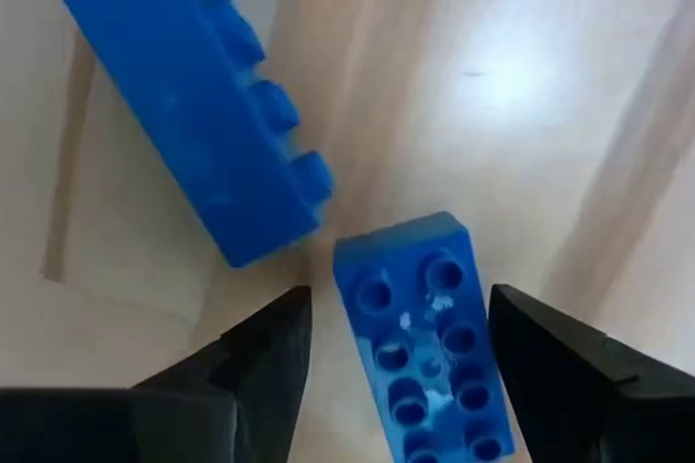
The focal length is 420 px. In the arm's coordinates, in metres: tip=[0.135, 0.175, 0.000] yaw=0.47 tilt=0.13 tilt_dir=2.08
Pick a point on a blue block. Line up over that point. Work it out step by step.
Blue block: pixel (424, 336)
Going straight down, the gripper lands at: (398, 305)
Offset right in the image ≈ 0.006 m
Offset up in the image ≈ -0.004 m
Image right, in the arm's axes = (cos(yaw), sin(yaw)) = (cos(0.47), sin(0.47)) = (0.892, 0.453)
Image up, in the arm's axes = (-sin(yaw), cos(yaw)) = (-0.453, 0.892)
Move = offset right * image right + offset up * image up = 0.006 * (0.892, 0.453) + (-0.004) * (-0.453, 0.892) = (0.007, -0.001) m
Goal = tip + move = (0.135, 0.175) + (0.007, -0.001) = (0.142, 0.174) m
Length of the move = sqrt(0.007^2 + (-0.001)^2) = 0.007 m
Lined up already (within 0.02 m)? 0.007 < 0.02, so yes
